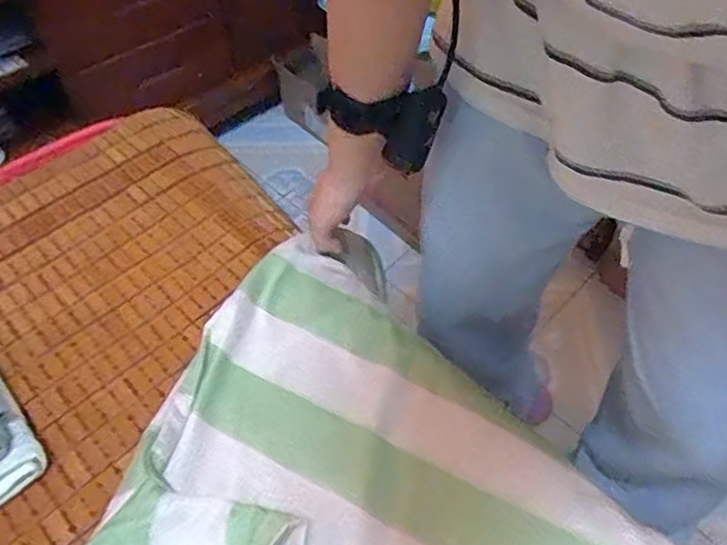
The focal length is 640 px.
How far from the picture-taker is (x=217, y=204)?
70.6 centimetres

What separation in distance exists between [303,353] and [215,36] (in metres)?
1.00

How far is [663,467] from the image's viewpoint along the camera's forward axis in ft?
2.04

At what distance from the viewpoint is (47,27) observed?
113.0cm

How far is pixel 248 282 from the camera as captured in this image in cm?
61.2

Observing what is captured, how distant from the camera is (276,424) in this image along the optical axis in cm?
54.3

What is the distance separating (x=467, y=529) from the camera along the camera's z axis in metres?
0.49

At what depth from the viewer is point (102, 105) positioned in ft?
4.24

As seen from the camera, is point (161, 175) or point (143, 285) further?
point (161, 175)

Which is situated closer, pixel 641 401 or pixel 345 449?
pixel 345 449

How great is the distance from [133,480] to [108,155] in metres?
0.39

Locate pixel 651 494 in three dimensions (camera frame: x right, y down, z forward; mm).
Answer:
(288, 216, 641)

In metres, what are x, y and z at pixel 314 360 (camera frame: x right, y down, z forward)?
(-0.039, 0.071, 0.575)

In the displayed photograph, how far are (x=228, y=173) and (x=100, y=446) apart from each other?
0.31 metres

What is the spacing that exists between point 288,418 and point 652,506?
0.38 m

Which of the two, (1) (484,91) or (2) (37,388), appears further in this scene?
(2) (37,388)

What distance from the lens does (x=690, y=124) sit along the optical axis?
39.0 cm

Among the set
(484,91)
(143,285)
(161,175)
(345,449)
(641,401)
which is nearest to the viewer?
(484,91)

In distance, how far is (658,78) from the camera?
0.37 meters

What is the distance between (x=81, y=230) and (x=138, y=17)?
0.71 meters

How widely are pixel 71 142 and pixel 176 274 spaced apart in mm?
254

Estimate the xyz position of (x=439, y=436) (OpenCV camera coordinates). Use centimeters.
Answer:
(6.4, 12.7, 53.0)

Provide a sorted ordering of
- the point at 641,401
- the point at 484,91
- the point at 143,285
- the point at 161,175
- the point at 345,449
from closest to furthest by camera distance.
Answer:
the point at 484,91, the point at 345,449, the point at 641,401, the point at 143,285, the point at 161,175
